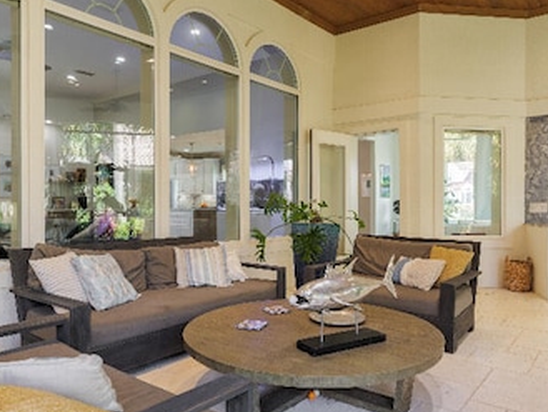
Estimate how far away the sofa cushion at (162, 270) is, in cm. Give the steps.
Endpoints: (159, 246), (159, 288)
Actual size ≈ 36.3 cm
Size in pixels = 288 - 246 = 42 px
Focal length ≈ 460 px
Distance = focal length × actual size / size in pixels = 460 × 36.3 / 42 = 397.6 cm
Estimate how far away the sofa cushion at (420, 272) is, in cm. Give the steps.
Endpoints: (400, 273), (442, 273)
Actual size ≈ 36.1 cm
Size in pixels = 442 - 400 = 42 px
Distance = focal length × actual size / size in pixels = 460 × 36.1 / 42 = 395.4 cm
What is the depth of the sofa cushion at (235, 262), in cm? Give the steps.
Endpoints: (225, 242), (239, 282)
Actual size ≈ 38.8 cm
Size in pixels = √((239 - 225)² + (282 - 242)²) = 42 px
Distance = focal length × actual size / size in pixels = 460 × 38.8 / 42 = 425.0 cm
